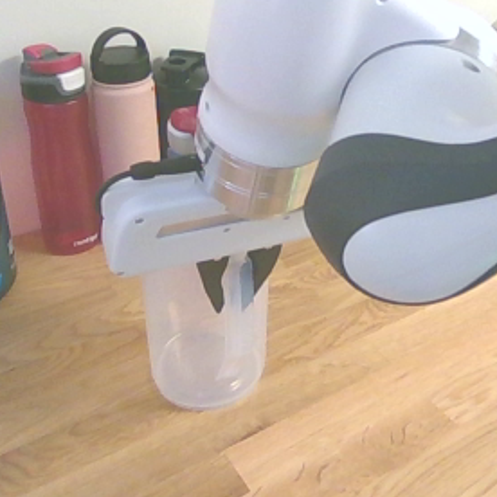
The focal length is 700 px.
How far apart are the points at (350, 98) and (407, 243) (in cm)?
9.6
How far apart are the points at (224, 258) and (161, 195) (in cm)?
10.3
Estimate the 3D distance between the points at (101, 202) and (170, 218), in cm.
4.3
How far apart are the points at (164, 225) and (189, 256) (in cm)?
4.2
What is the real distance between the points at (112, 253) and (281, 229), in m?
0.120
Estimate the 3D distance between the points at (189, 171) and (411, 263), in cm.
18.6
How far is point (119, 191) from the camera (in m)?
0.437
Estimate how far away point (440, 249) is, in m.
0.311
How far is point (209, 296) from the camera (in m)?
0.560
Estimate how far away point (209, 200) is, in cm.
45.6
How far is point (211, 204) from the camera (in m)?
0.458
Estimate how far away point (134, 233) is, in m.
0.450
